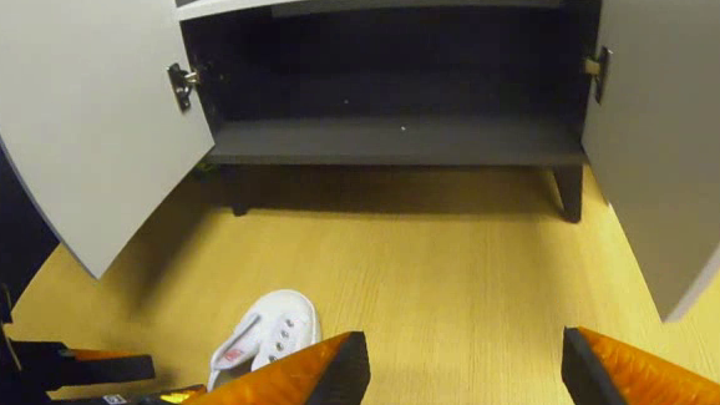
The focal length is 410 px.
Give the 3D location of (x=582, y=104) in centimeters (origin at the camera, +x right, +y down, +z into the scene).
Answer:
(24.8, -12.5, 38.4)

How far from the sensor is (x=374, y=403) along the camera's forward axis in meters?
0.324

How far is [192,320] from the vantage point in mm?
429

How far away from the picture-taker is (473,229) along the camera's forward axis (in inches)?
18.67

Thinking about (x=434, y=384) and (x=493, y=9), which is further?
(x=493, y=9)

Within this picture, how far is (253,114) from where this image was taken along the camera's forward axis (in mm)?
547

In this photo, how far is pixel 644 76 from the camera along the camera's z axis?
0.706ft

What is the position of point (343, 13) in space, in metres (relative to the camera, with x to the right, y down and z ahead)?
(-0.045, -0.360, 0.609)

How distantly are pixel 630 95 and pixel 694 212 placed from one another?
130mm

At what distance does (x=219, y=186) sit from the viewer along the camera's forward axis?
2.104ft

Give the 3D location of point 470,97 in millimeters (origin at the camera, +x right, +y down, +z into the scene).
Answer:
(147, -161, 506)

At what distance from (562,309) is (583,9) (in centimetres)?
38.3

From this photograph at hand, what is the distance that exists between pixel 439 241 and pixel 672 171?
305 millimetres

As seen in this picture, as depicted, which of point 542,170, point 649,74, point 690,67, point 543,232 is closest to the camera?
point 690,67

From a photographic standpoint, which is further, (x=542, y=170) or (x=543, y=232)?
(x=542, y=170)

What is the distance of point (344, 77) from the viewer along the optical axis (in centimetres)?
62.1

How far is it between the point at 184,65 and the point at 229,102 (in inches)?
4.98

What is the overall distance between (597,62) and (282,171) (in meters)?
0.499

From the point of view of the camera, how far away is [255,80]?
0.600 metres

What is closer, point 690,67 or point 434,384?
point 690,67

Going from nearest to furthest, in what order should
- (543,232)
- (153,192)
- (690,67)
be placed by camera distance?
(690,67) < (153,192) < (543,232)

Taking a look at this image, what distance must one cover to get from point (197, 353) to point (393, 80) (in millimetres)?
509

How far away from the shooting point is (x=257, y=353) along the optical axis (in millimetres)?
310
